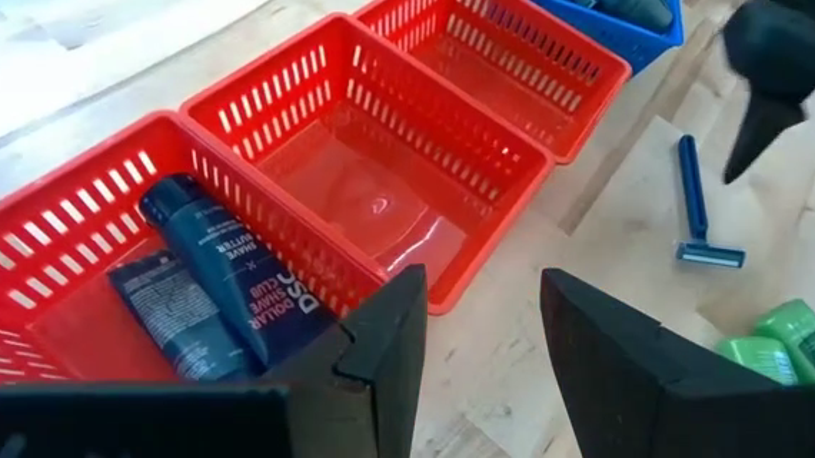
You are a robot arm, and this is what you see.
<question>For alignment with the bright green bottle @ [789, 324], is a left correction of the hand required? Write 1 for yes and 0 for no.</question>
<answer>0</answer>
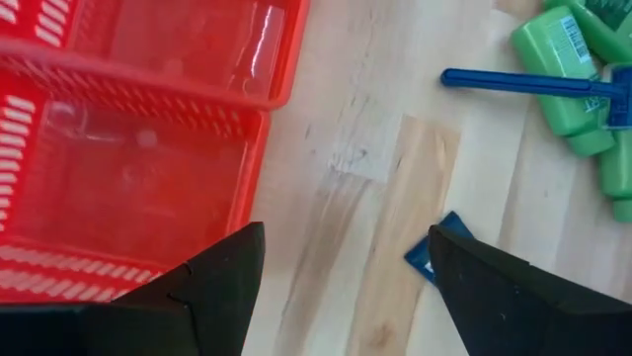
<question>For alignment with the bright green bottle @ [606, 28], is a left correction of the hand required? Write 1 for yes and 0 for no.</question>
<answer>0</answer>
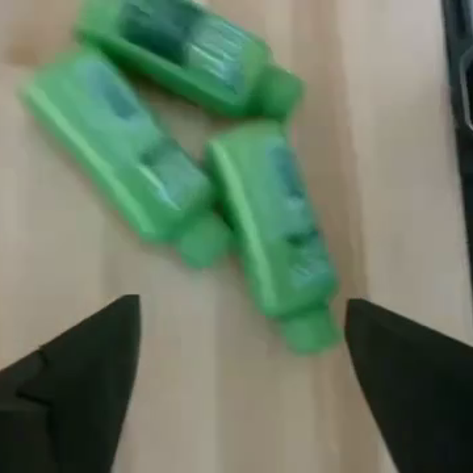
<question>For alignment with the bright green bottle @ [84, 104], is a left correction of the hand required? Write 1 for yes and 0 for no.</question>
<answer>1</answer>
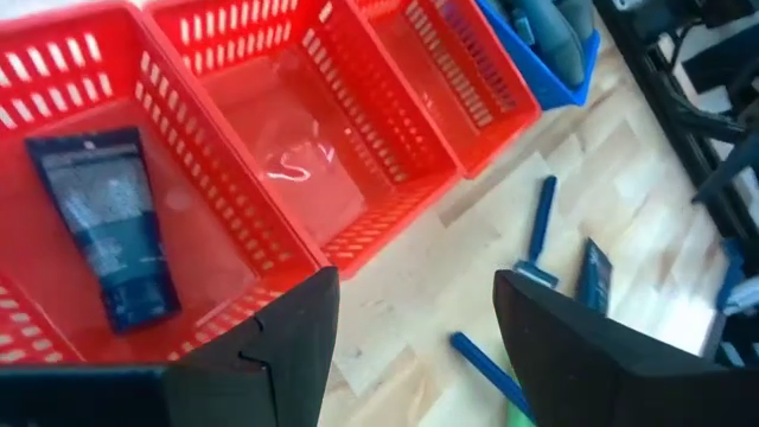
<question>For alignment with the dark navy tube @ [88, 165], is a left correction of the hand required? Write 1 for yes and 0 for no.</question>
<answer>1</answer>
